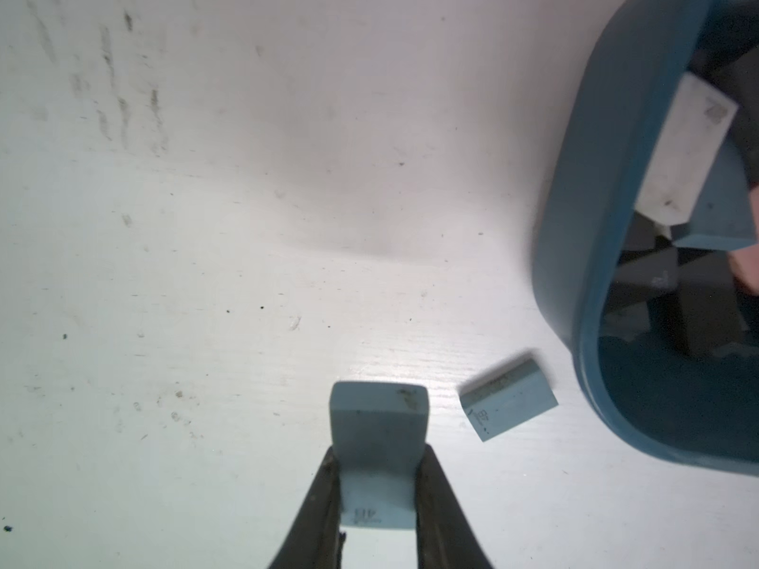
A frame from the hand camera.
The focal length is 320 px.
* **more distant of the light blue eraser seen at (x=378, y=413) / the neighbour eraser seen at (x=701, y=113):** The neighbour eraser.
* **range the light blue eraser seen at (x=378, y=413) to the neighbour eraser seen at (x=701, y=113):** 5.7 inches.
* **the light blue eraser seen at (x=378, y=413) breadth:** 0.9 inches.
